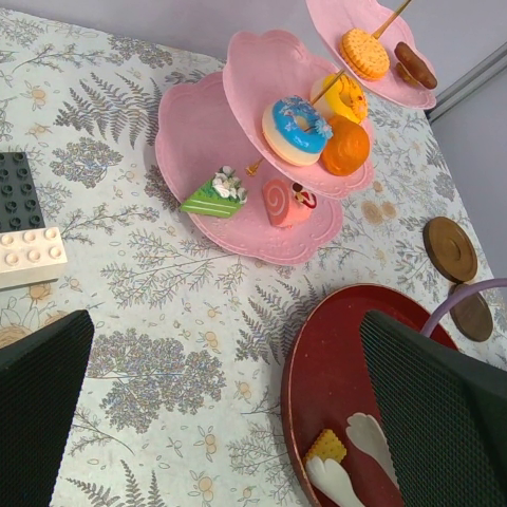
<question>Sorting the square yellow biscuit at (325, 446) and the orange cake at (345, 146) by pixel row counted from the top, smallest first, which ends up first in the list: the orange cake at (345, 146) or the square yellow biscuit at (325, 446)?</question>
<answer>The orange cake.</answer>
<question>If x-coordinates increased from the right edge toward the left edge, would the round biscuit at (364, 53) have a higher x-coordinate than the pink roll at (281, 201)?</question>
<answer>No.</answer>
